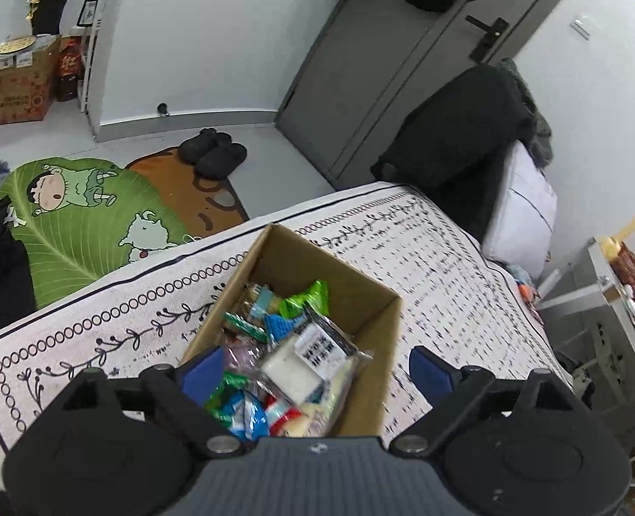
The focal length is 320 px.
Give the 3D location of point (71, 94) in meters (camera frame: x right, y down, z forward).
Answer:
(-1.077, -0.737, 0.964)

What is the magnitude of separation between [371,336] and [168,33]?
114.3cm

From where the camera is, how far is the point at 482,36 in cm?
82.3

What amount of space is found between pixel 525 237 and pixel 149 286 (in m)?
0.762

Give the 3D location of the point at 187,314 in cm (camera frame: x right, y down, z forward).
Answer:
(-13.1, 5.6, 30.3)

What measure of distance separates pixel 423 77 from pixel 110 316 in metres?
1.224

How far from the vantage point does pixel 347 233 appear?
0.481 m

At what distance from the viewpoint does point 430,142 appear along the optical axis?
2.005 feet

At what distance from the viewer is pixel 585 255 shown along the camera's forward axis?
0.785 meters

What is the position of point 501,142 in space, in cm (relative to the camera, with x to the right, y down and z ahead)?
(37.6, -24.2, 55.4)

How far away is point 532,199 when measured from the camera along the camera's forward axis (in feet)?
2.110

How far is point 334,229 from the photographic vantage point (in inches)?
18.58

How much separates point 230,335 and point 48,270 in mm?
699

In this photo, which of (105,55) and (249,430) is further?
(105,55)

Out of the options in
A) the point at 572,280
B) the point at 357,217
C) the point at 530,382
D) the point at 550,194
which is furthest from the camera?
the point at 572,280

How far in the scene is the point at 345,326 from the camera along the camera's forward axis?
1.196 feet

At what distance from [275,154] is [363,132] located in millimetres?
402

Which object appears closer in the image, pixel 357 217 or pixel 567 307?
pixel 357 217

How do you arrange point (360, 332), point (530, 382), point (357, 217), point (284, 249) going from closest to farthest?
point (530, 382), point (284, 249), point (360, 332), point (357, 217)

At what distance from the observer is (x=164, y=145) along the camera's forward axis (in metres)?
1.093

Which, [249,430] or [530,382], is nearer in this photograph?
[530,382]

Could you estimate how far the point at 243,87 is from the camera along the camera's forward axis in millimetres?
1261

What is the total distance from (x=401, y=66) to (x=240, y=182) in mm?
781
